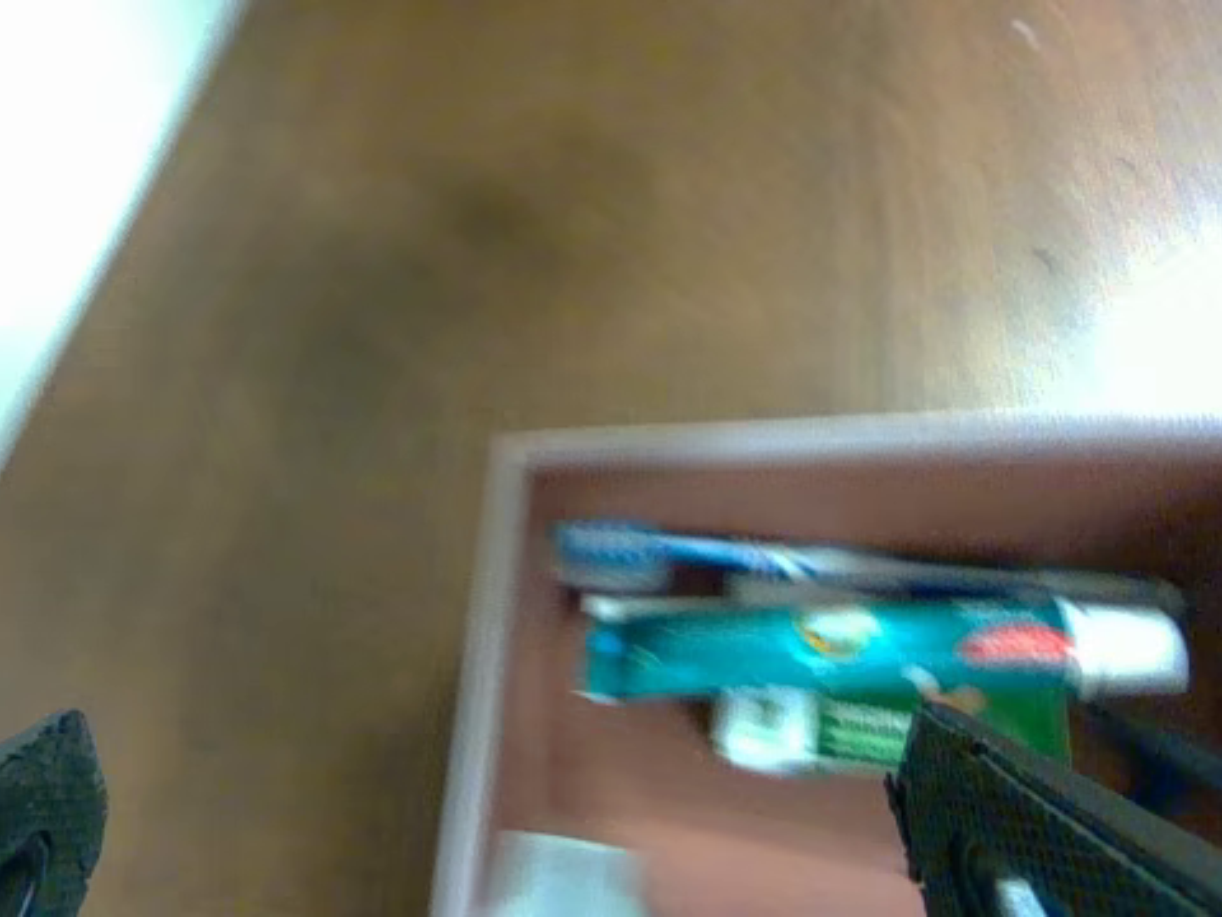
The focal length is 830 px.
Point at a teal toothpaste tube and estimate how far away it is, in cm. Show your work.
Position in the image: (675, 648)
Edges: (885, 602), (885, 689)
Apparent span = 689 − 602 = 87 px
Actual span ≈ 2.3 cm
Depth = focal length × actual span / apparent span = 830 × 2.3 / 87 = 21.9 cm
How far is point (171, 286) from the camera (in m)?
0.448
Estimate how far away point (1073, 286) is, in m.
0.311
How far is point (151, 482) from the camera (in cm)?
37.7
